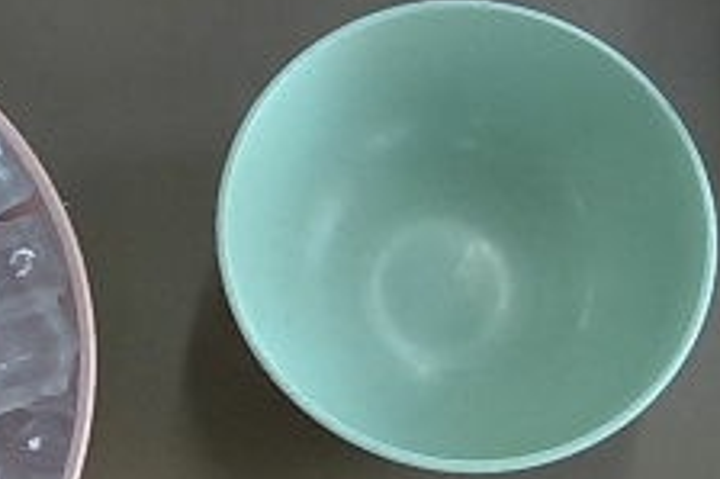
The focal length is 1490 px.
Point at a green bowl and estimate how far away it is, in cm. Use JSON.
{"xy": [467, 207], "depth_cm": 44.4}
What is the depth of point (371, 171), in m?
0.440
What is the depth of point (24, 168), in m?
0.362
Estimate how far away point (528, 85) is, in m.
0.426
